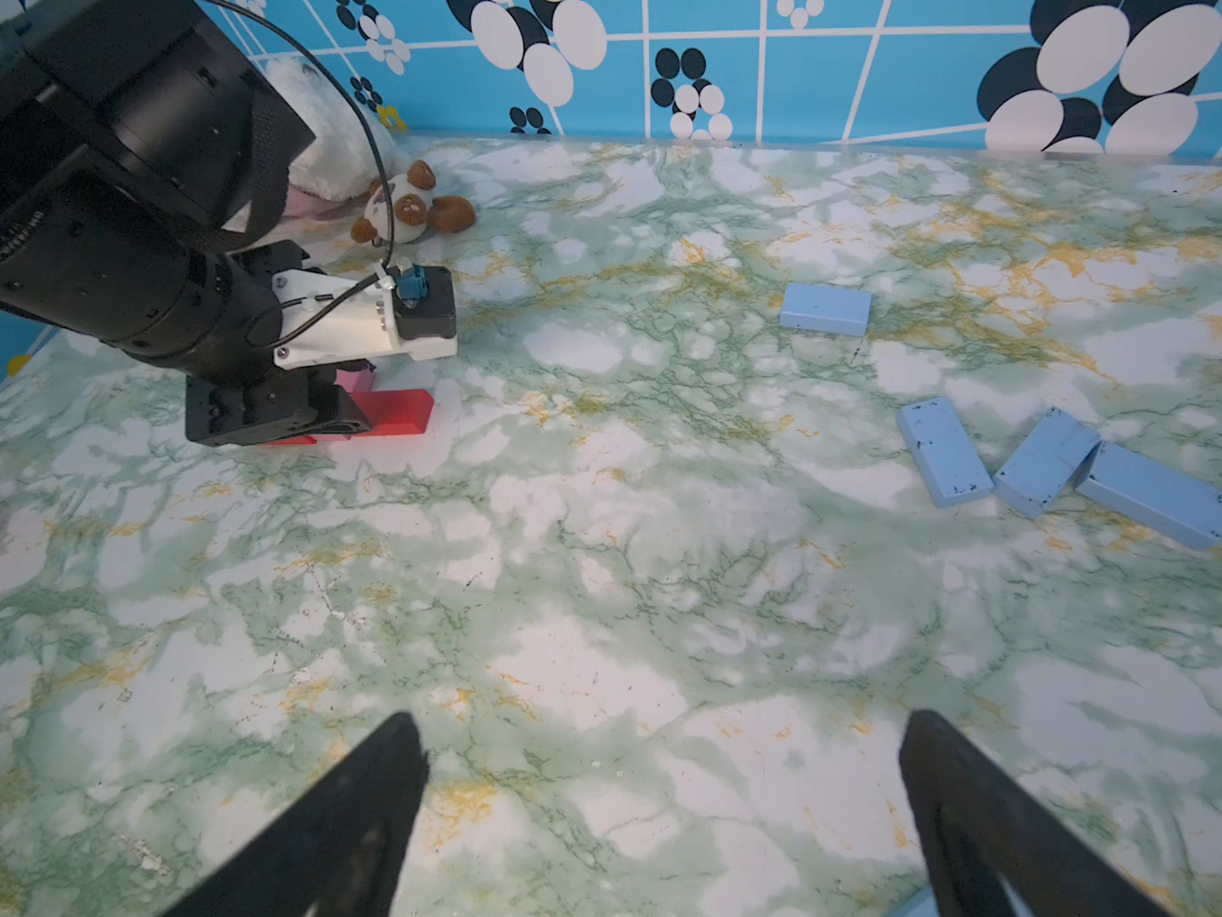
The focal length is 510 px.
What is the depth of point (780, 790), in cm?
24.7
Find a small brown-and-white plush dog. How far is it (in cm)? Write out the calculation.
Position in the image: (450, 215)
Edges: (403, 175), (416, 238)
Apparent span = sqrt((416 - 403)^2 + (238 - 175)^2) = 64 px
Physical span: about 5.9 cm
Depth = focal length * physical span / apparent span = 510 * 5.9 / 64 = 47.0 cm
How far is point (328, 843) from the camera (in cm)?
7.7
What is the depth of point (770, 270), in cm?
41.0
